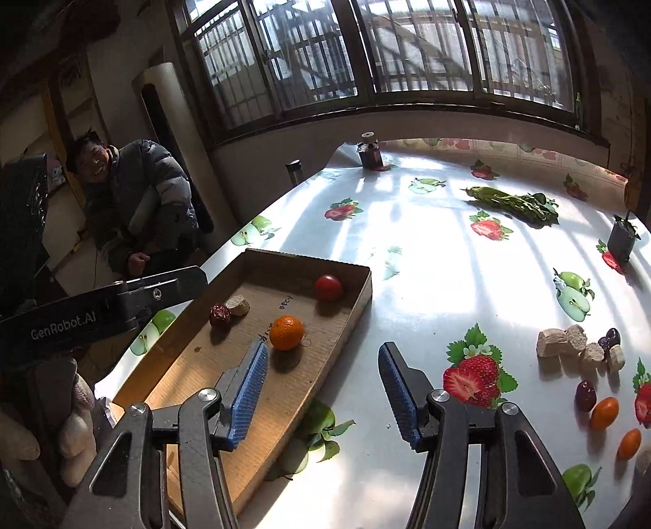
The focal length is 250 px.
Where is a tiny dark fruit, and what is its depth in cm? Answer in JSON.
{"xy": [220, 318], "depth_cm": 29.1}
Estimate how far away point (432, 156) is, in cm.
55.1
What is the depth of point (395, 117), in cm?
101.7
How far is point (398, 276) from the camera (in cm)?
29.7
